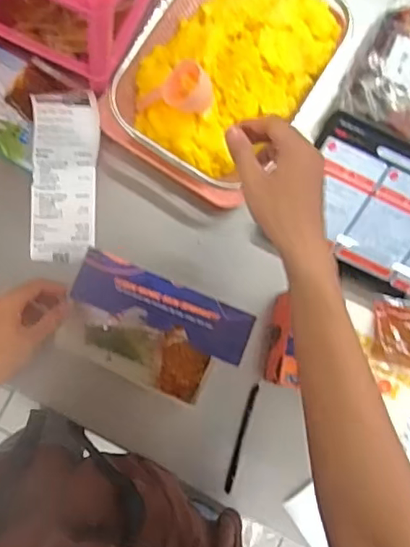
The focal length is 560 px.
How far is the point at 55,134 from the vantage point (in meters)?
0.625

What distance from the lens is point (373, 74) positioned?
0.714m

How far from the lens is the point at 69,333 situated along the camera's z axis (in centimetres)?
64.7

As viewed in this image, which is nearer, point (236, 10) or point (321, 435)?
point (321, 435)

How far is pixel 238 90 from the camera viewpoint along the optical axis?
2.175 ft

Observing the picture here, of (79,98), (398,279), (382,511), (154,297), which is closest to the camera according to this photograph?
(382,511)

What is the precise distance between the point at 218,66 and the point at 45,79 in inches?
8.14

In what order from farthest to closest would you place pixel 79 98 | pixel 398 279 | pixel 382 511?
pixel 398 279 → pixel 79 98 → pixel 382 511

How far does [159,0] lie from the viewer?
664 millimetres

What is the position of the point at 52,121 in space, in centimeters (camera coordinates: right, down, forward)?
(-17.5, -17.5, 61.8)

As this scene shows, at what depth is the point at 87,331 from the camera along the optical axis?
633 millimetres

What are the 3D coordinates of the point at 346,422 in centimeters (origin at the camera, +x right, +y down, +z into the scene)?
(10.8, 11.5, 45.4)

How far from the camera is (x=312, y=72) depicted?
682mm

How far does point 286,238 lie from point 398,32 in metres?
0.395

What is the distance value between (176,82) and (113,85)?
0.239 ft

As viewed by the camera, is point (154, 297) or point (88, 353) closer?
point (154, 297)

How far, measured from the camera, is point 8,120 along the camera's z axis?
638mm

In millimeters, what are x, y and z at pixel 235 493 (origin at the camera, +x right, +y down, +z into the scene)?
(34, 260, 674)

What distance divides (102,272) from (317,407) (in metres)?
0.222

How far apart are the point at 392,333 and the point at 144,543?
1.061 ft

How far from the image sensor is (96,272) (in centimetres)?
51.5

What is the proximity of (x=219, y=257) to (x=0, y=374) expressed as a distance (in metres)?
0.310

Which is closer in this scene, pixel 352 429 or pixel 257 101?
pixel 352 429
